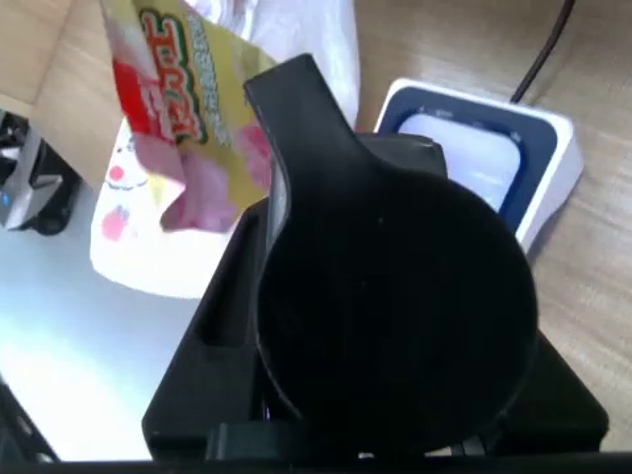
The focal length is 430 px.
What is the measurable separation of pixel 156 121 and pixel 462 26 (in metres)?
0.226

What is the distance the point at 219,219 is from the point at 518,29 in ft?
0.726

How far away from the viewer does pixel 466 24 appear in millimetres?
294

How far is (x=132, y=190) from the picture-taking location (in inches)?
13.77

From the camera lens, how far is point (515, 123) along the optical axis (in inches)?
7.86

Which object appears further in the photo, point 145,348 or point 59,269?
point 59,269

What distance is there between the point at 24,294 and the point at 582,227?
2248 mm

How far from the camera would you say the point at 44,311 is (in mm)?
1802

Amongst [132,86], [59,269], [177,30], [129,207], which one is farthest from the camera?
[59,269]

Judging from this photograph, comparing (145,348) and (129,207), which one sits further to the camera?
(145,348)

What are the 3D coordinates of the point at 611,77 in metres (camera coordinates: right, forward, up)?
(0.165, 0.245, 0.090)

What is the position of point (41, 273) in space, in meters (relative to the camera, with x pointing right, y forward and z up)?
(-1.220, 1.870, -0.161)

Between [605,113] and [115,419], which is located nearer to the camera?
[605,113]

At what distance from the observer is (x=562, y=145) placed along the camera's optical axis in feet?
0.622

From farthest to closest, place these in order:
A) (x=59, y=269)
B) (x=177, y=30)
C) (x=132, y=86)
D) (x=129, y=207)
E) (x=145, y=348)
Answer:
(x=59, y=269) > (x=145, y=348) > (x=129, y=207) > (x=177, y=30) > (x=132, y=86)

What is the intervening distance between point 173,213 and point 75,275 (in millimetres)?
1783

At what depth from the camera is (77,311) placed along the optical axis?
1676mm

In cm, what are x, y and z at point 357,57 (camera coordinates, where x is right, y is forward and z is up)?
(2.6, 27.0, 11.2)

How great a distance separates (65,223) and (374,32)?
72.27 inches

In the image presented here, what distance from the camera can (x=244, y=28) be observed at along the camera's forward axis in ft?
1.303

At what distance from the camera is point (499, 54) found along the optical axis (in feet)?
0.910

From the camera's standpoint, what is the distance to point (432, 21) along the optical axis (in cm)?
30.9

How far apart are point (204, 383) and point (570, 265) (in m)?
0.230
